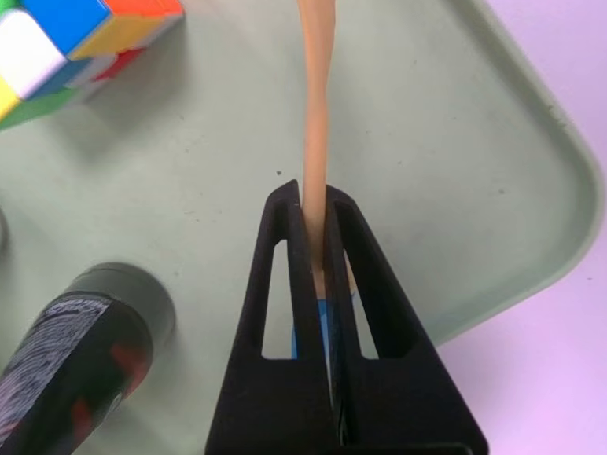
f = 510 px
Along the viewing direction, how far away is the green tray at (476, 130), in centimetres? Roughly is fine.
17
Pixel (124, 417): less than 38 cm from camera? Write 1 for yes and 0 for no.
1
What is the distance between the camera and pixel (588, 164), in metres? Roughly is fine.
0.17
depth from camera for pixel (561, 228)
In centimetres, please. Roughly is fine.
18
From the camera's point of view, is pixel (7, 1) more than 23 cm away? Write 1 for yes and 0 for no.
0
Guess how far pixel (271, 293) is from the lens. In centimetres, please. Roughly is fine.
21
